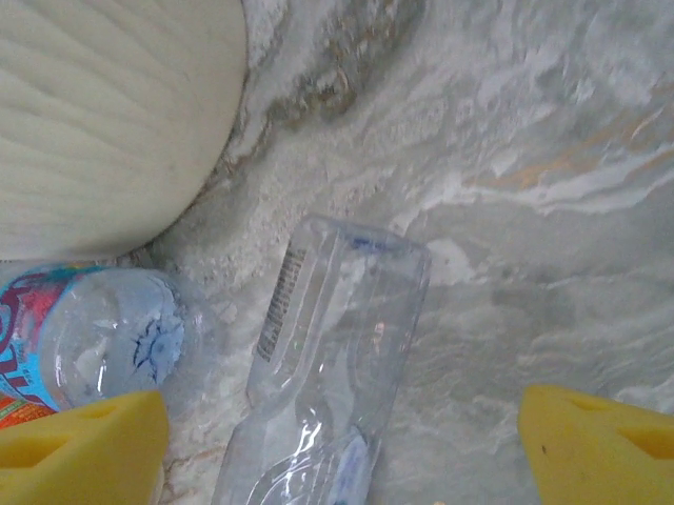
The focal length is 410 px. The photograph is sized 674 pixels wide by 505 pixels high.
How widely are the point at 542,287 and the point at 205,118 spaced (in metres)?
0.17

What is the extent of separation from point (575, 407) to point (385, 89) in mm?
156

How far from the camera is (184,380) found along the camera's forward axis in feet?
0.73

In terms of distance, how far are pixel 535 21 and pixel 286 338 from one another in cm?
16.0

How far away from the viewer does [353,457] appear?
0.592 feet

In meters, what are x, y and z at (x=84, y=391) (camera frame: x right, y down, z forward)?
(-0.098, 0.054, 0.157)

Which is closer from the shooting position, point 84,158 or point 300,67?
point 84,158

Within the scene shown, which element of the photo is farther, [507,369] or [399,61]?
[399,61]

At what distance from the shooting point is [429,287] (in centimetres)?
17.4

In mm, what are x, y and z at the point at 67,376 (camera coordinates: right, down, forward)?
(-104, 48, 157)

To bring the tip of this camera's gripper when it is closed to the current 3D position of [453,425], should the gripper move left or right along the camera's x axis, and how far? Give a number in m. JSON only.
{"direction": "right", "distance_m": 0.045}

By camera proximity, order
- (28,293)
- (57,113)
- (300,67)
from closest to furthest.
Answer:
(57,113)
(28,293)
(300,67)

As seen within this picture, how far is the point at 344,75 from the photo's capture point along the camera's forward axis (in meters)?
0.20

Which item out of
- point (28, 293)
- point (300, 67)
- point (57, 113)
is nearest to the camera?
point (57, 113)

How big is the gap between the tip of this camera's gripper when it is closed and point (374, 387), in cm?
9.1

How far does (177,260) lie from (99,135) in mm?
87

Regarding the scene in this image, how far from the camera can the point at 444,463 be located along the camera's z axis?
16.5 centimetres

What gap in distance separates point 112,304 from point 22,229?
2.33 inches

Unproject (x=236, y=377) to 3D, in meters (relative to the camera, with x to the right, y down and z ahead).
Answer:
(-0.052, 0.063, 0.209)

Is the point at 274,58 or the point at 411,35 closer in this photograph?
the point at 411,35

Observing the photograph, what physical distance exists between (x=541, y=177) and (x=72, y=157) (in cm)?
18.5

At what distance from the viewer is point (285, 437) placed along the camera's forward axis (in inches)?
7.24

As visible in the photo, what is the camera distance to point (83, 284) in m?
0.17

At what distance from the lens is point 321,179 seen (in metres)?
0.20

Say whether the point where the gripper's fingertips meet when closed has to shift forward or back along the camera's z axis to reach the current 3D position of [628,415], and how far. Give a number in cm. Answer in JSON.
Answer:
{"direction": "back", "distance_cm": 2.0}

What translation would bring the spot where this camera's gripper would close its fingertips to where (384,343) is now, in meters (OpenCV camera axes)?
(0.019, 0.004, 0.086)

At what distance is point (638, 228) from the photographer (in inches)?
5.74
